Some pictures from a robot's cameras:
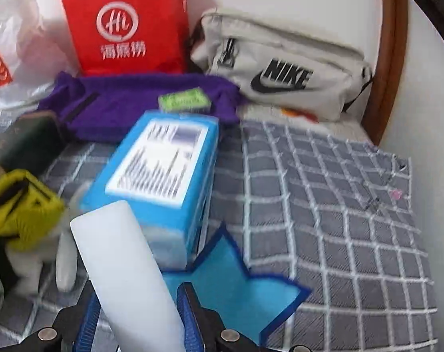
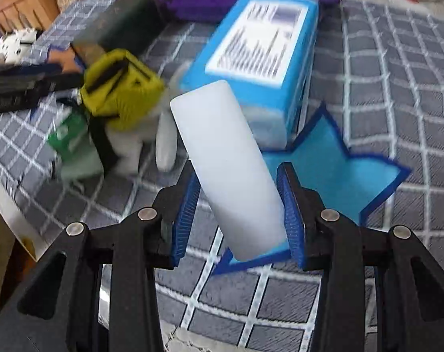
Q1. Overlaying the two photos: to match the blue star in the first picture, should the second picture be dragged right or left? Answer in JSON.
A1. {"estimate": "left"}

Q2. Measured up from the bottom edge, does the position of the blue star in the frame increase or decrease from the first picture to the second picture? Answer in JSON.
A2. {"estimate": "increase"}

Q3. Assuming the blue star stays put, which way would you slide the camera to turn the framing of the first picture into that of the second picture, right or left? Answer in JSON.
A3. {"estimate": "left"}

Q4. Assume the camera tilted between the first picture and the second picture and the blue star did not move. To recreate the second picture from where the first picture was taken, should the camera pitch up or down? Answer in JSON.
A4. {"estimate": "down"}

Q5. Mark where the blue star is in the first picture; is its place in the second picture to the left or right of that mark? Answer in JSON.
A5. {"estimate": "right"}

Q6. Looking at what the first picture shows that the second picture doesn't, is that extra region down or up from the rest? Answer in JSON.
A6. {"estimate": "up"}

